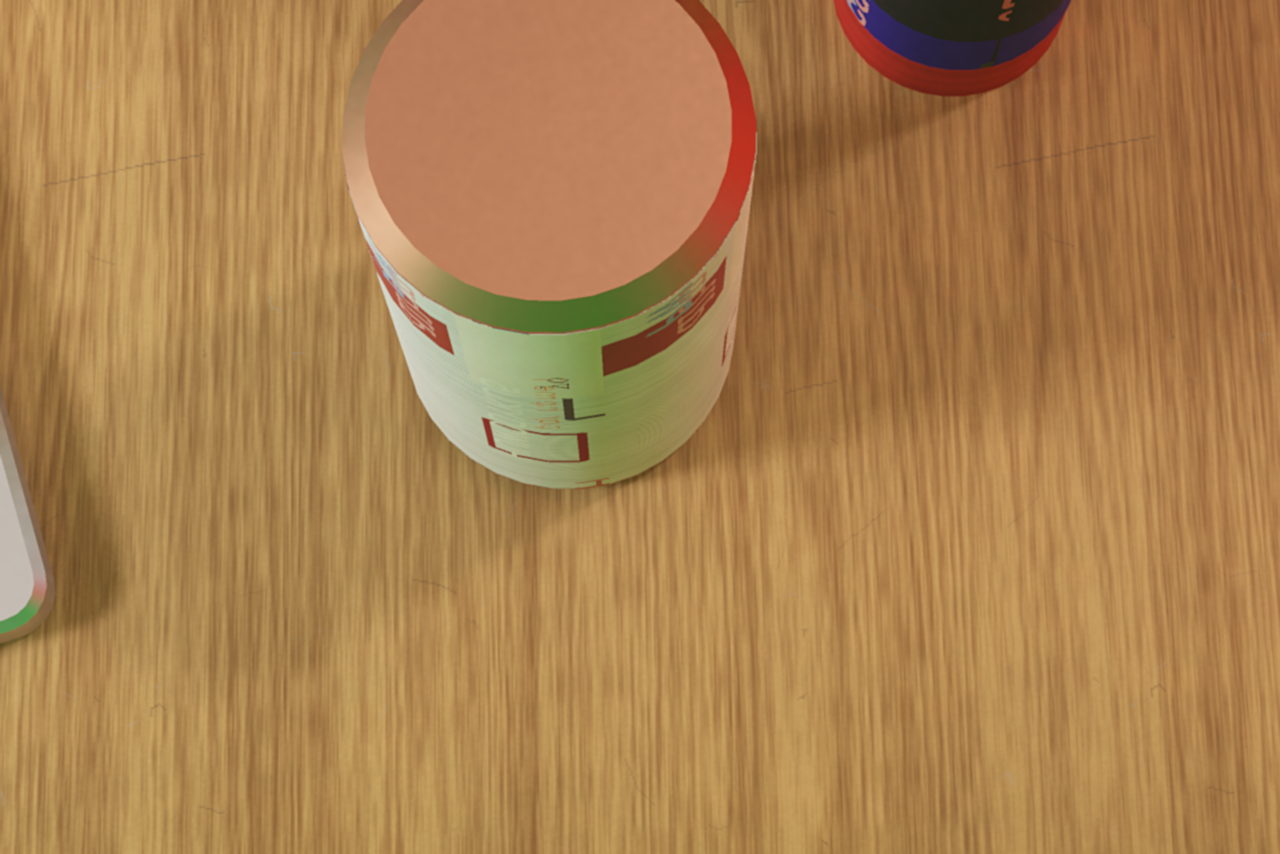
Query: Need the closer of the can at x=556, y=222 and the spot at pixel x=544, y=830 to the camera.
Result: the can at x=556, y=222
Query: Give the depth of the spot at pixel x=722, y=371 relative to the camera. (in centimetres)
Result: 51.1cm
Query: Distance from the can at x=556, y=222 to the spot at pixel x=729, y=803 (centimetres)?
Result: 14.8cm
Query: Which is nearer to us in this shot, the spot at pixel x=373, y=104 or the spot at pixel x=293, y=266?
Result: the spot at pixel x=373, y=104
